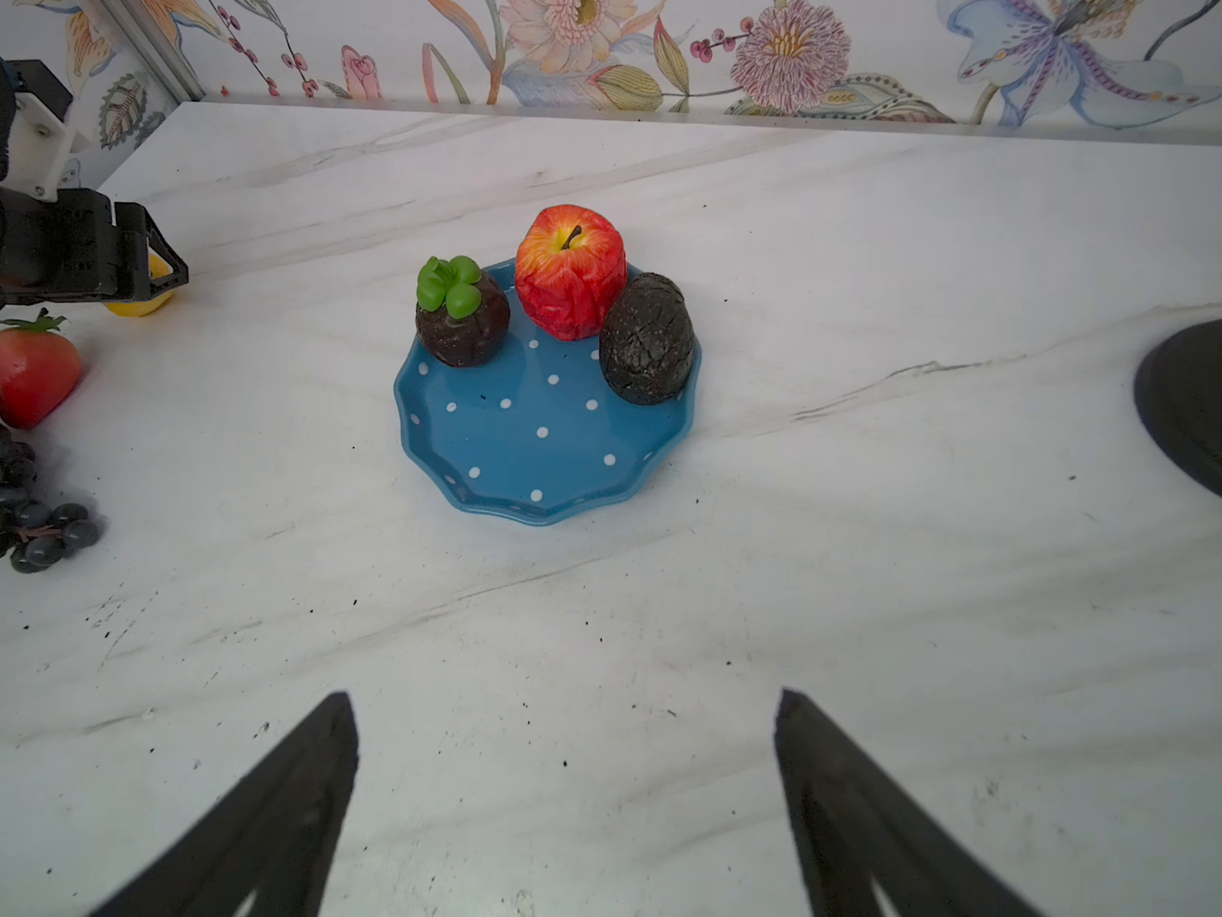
If a tape measure were stretched from the red strawberry at (28,358) to the red apple at (568,259), which way would it unroll in the image, left or right?
right
If the arm picks up objects in order from the left of the image to the right, which does it grab first, the red strawberry at (28,358) or the green-topped fruit at (461,316)?
the red strawberry
